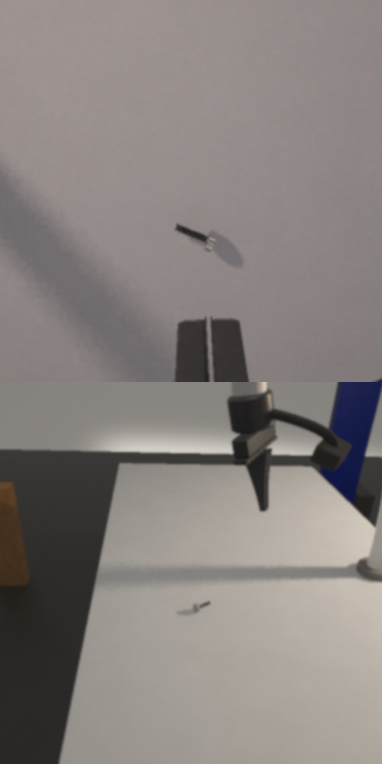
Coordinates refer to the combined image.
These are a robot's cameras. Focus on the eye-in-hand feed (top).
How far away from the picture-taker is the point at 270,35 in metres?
0.330

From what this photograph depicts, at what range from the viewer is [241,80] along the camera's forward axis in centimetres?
34.7

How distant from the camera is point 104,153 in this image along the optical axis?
15.27 inches

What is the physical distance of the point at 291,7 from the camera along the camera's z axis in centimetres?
32.0

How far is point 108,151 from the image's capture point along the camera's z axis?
15.23 inches

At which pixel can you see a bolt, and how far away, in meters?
(198,236), 0.397 meters

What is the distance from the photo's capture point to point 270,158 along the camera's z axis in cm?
37.2

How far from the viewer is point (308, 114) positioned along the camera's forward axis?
352 mm

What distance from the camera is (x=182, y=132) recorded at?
0.372 metres
